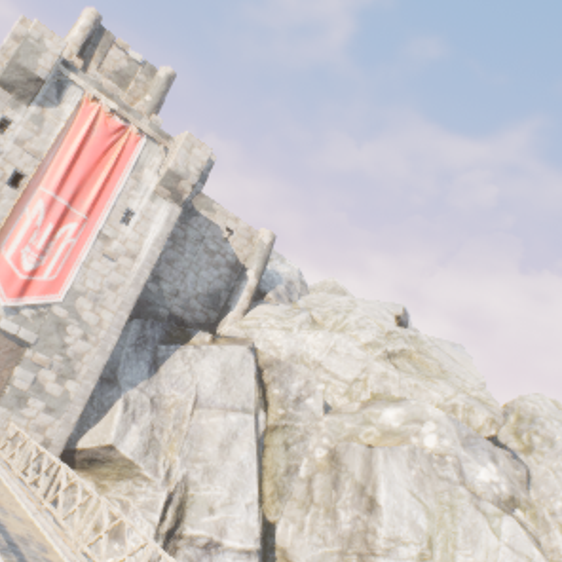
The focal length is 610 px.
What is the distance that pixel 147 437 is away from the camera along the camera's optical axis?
24.3 meters

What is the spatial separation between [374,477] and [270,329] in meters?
8.41

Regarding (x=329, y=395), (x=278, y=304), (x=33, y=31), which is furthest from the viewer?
(x=278, y=304)

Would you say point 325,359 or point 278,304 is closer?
point 325,359

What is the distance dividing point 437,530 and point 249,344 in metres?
10.4

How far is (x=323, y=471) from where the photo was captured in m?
26.2

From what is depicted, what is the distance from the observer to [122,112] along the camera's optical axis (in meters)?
23.8

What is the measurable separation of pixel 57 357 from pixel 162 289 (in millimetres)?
7124

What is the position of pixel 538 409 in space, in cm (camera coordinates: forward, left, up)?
(2888, -1067, -537)

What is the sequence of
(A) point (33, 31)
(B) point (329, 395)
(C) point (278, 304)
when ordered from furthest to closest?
(C) point (278, 304) → (B) point (329, 395) → (A) point (33, 31)

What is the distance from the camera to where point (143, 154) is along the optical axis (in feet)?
80.5

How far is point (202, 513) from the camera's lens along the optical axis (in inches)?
933

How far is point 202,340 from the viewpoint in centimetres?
2821

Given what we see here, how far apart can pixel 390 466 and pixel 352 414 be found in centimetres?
347

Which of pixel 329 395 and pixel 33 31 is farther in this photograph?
pixel 329 395

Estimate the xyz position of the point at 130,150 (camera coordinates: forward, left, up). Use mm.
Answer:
(24079, 6307, 5387)

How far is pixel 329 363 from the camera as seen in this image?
29.6m

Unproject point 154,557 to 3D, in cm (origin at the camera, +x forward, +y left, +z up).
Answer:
(2205, 469, -985)

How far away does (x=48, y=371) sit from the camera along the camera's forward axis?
22.1m

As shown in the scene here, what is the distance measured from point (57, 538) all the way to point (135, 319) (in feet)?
48.3

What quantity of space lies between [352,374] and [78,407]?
12.8 metres

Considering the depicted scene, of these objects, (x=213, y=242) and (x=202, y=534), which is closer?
(x=202, y=534)

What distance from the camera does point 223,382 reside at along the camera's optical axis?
2700 centimetres
